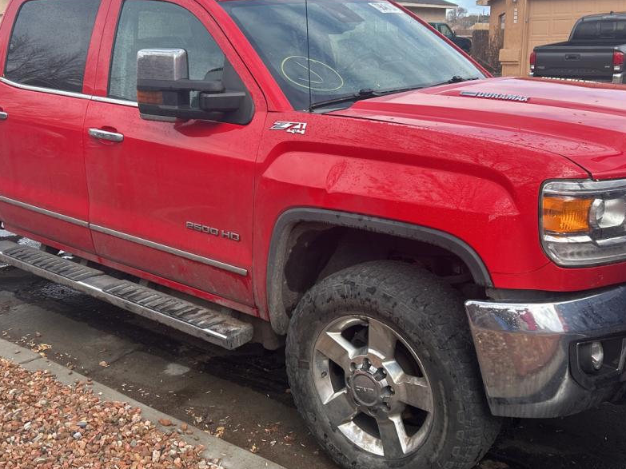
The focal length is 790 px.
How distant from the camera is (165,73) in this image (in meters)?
3.45

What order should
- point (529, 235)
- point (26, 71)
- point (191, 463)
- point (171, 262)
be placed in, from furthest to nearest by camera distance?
point (26, 71)
point (171, 262)
point (191, 463)
point (529, 235)

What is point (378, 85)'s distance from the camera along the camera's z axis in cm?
385

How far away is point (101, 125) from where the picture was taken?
4.13 metres

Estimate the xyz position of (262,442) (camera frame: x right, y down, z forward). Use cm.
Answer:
(-24, 98, 374)

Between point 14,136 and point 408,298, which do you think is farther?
point 14,136

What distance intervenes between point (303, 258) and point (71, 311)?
2.63 meters

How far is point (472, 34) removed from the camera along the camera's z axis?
108 ft

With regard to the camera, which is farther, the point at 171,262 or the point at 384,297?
the point at 171,262

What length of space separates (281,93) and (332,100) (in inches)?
9.9

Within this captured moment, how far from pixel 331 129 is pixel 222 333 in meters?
1.15

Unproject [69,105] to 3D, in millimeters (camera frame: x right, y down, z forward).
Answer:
(-1364, -720, 4337)

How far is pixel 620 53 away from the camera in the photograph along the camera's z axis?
49.2ft

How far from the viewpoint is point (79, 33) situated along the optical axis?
4.46 m

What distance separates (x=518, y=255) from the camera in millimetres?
2730

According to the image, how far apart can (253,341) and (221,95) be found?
1478 millimetres

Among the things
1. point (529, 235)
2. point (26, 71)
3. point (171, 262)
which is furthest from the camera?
point (26, 71)

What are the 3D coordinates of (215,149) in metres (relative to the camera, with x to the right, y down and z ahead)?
(-0.45, -0.40, 3.61)

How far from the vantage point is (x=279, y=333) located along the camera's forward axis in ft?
12.1

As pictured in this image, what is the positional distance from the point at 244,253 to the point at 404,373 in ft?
3.11

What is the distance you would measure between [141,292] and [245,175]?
1138 mm

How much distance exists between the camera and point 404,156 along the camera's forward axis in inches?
116
